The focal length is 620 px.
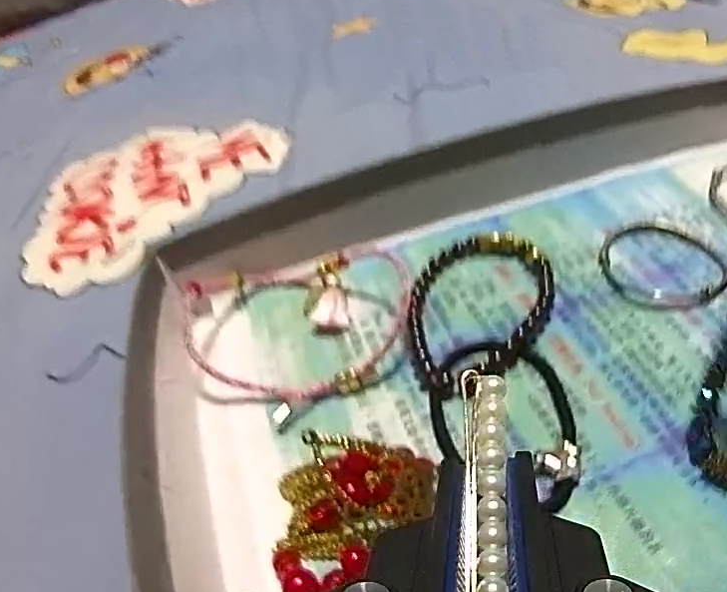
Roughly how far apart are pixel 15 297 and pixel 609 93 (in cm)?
33.0

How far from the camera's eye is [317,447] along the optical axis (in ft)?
0.565

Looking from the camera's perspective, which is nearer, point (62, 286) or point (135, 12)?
point (62, 286)

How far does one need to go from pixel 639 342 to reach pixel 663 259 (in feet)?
0.145

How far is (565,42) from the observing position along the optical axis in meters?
0.389

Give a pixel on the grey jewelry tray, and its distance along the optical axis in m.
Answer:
[146,427], 0.162 m

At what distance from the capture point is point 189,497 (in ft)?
0.519

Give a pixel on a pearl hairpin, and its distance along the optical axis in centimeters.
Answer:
[490, 517], 10.5 centimeters

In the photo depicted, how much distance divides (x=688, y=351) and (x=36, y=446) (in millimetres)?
221

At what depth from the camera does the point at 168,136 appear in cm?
36.6

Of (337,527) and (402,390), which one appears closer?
(337,527)

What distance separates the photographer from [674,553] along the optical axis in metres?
0.123

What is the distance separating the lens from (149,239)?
0.907ft

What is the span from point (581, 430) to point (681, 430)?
2.8 centimetres

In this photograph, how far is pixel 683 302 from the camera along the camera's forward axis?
0.184 metres

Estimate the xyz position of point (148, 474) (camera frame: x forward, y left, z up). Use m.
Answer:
(0.148, 0.057, -0.045)

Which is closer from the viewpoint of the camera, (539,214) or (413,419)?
(413,419)

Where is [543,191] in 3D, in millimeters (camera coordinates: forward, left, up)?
(244, -73, 44)

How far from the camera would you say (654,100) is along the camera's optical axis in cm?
23.6
